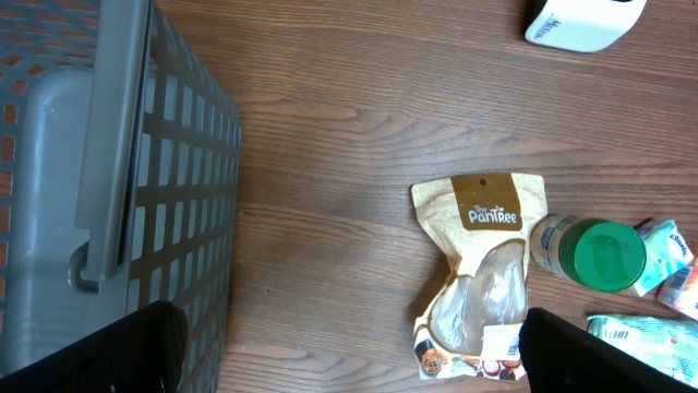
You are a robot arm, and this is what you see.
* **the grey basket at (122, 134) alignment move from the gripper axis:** 8.6 cm to the left / 3.5 cm up
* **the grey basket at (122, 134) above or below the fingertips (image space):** above
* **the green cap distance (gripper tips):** 32.4 cm
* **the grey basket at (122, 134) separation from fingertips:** 11.1 cm
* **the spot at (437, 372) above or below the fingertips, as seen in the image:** below
